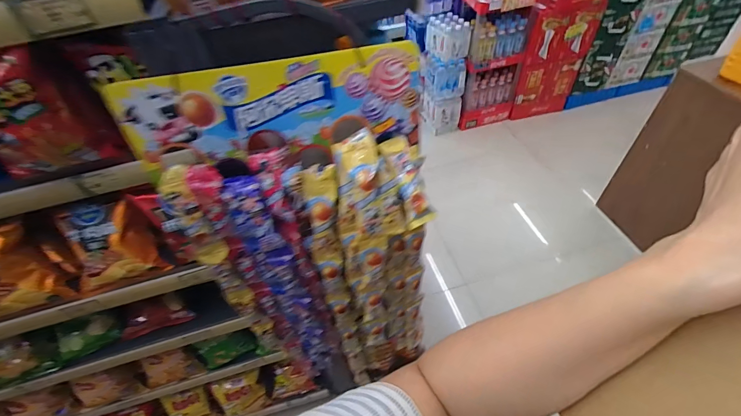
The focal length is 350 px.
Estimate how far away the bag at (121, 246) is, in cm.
64.0
